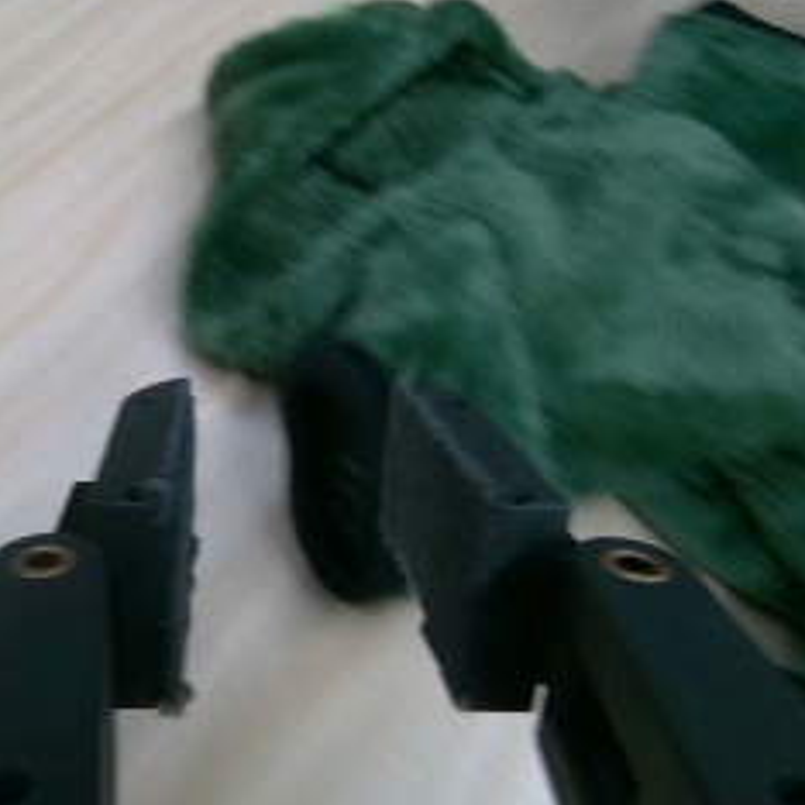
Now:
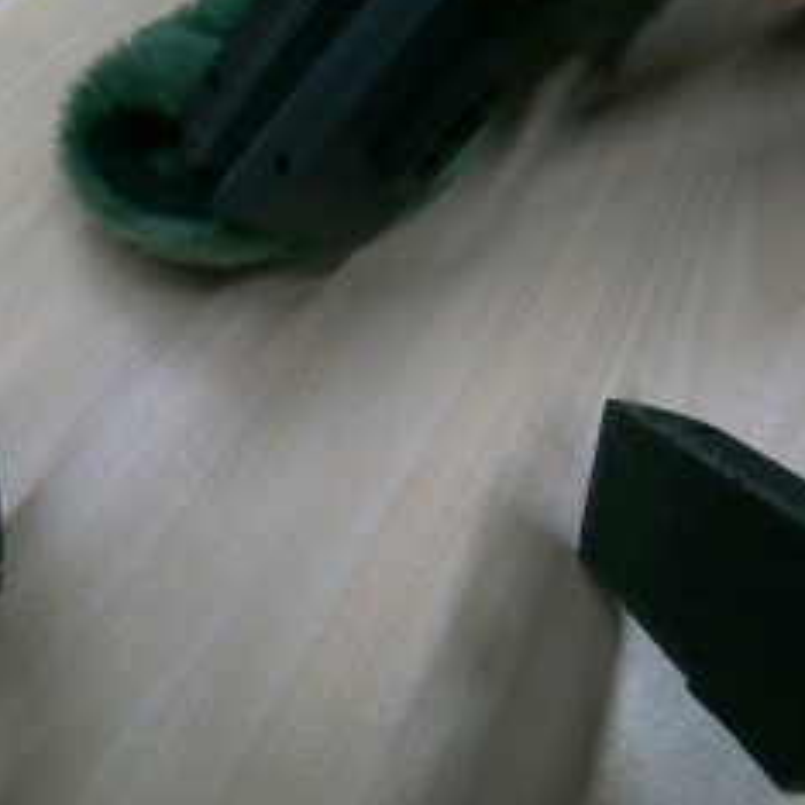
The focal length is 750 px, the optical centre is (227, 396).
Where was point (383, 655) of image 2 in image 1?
out of view
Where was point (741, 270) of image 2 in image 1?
out of view
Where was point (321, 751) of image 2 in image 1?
out of view
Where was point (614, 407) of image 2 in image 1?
on the gripper
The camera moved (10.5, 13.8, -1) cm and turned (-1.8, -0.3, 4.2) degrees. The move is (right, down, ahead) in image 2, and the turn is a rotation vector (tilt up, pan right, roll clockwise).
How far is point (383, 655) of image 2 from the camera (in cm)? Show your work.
In image 1: out of view, so can't triangulate
Depth by eye: about 9.7 cm
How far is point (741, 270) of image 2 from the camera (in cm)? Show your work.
In image 1: out of view, so can't triangulate
Depth by eye: about 12.6 cm
